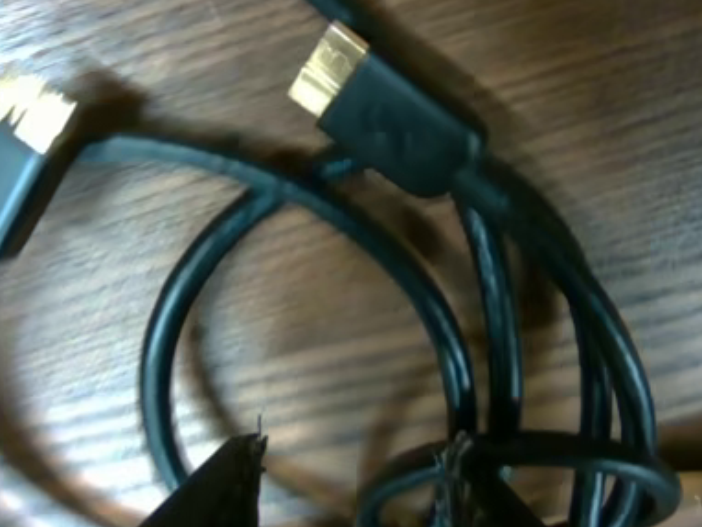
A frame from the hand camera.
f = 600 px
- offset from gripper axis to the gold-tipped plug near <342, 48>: 0.002 metres to the left; 0.061 metres up
